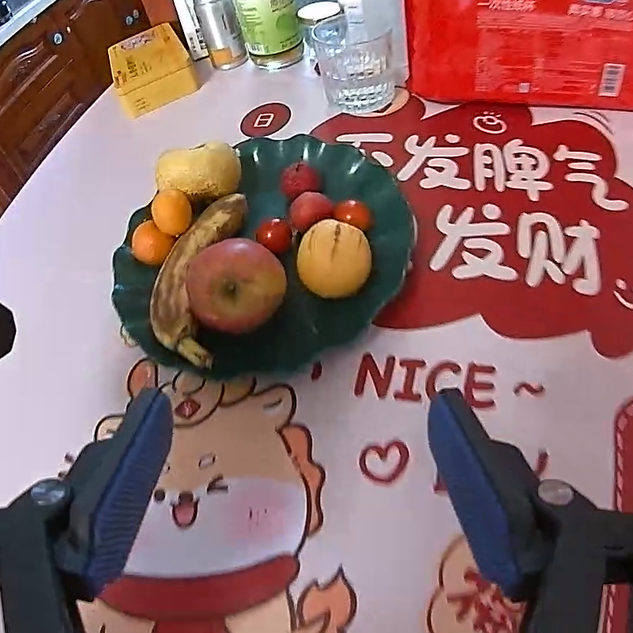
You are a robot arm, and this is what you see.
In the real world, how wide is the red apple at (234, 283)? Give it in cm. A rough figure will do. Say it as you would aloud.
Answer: Seven centimetres.
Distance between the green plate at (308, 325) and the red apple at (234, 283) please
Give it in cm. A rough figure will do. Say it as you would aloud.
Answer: Six centimetres.
